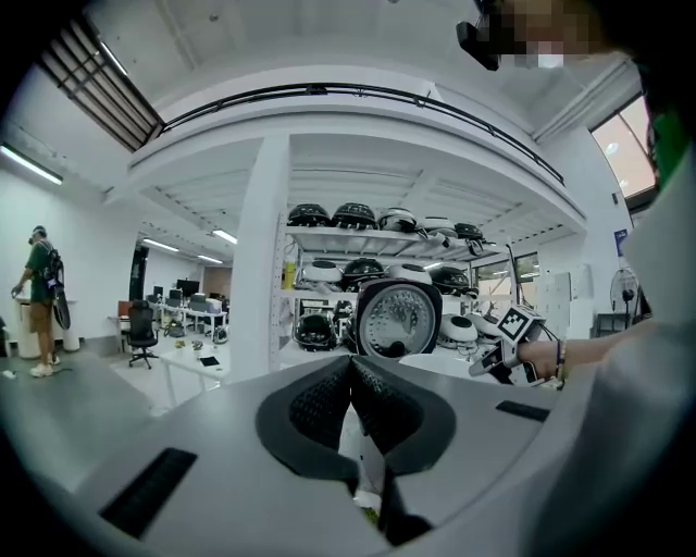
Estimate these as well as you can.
Given point x=397, y=195 and point x=213, y=375, the farther one from the lens is point x=397, y=195.
Given point x=495, y=282 and point x=373, y=139, the farther one from the lens is point x=495, y=282.
The range from the camera to point x=372, y=130 is 105.7 cm.
The camera depth at point x=357, y=277 is 106.5 cm.
Looking through the camera, point x=434, y=149 is about 110.1 cm away.
The estimated distance from point x=372, y=130 to point x=357, y=277 is 120.5 cm.
